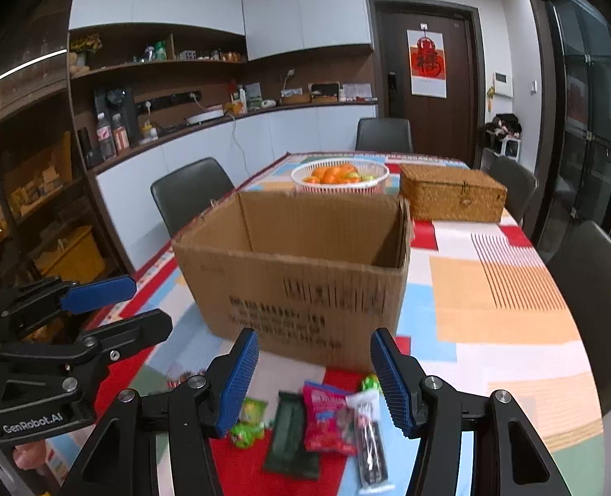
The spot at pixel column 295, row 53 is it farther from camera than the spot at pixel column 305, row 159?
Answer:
Yes
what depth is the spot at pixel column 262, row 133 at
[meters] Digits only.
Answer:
1.88
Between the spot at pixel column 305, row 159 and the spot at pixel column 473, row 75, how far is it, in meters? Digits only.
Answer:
1.92
